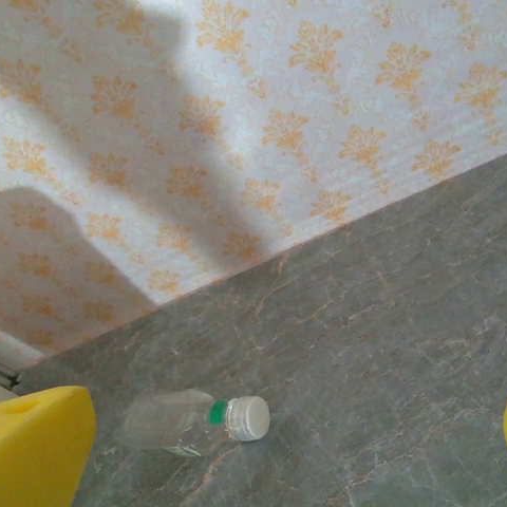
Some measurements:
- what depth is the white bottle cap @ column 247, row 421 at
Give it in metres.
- 0.385 metres
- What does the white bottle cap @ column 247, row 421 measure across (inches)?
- 1.7 inches
